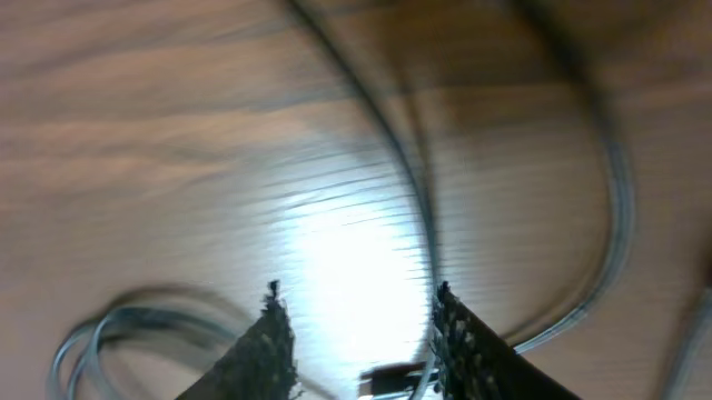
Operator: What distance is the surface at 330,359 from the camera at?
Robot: The camera is 7.2 inches from the surface at 330,359.
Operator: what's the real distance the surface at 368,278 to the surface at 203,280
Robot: The distance is about 3.1 inches.
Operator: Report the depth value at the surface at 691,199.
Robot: Depth: 5.1 inches.
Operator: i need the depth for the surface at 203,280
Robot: Depth: 6.8 inches.
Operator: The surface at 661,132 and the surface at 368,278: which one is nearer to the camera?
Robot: The surface at 661,132 is nearer the lens.
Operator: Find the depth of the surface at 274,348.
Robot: Looks like 3.2 inches.
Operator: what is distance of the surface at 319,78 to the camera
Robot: It's roughly 5.1 inches from the lens.
